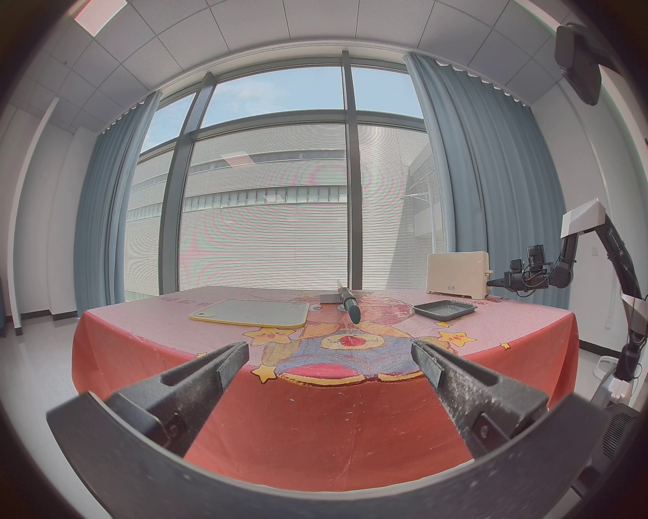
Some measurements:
[INFO] camera-to-point at (410, 281) distance: 105 cm
[INFO] d(the point at (410, 281), the point at (193, 140)): 214 cm
[INFO] closer: the point at (334, 122) or the point at (244, 374): the point at (244, 374)
[INFO] depth of the point at (356, 384): 16 cm
[INFO] 3D distance between the point at (274, 162) and the point at (356, 384): 133 cm
